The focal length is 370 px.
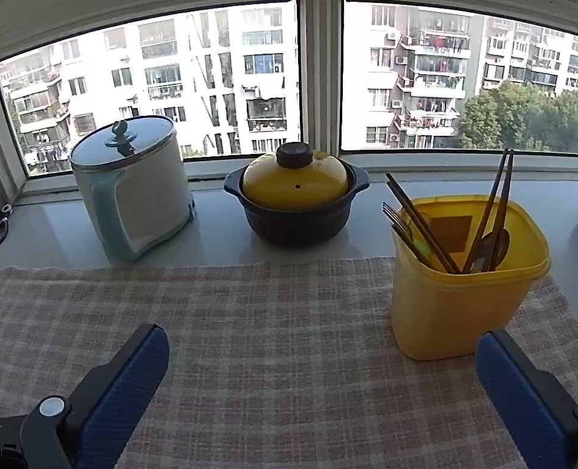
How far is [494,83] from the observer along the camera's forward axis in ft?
1.898

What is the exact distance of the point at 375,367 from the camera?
1.185 ft

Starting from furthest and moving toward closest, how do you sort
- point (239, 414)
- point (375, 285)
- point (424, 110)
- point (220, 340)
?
point (424, 110) > point (375, 285) > point (220, 340) > point (239, 414)

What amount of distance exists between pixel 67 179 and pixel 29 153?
12.7cm

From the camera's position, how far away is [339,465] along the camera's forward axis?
28.3 centimetres

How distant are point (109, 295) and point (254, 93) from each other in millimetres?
401

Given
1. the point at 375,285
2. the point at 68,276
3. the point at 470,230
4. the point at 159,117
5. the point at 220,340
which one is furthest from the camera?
the point at 159,117

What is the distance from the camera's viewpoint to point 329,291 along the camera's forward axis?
44.8cm

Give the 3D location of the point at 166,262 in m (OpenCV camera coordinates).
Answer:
(-0.173, 0.039, 0.507)

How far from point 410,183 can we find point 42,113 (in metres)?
0.740

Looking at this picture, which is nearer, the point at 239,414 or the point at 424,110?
the point at 239,414

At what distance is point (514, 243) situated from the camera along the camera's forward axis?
33.6 cm

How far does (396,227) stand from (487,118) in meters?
0.473

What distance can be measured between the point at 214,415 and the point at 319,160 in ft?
1.141

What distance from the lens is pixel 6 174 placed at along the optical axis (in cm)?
63.9

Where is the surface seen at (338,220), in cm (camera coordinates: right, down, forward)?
(6.6, -1.9, 49.5)

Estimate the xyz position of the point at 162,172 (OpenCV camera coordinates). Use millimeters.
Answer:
(-175, -83, 489)

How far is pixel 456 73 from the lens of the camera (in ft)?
1.875

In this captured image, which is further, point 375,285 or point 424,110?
point 424,110

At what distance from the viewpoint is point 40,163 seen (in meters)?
0.684

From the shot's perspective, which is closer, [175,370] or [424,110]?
[175,370]

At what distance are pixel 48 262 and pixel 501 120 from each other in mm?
862

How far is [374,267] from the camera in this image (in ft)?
1.553
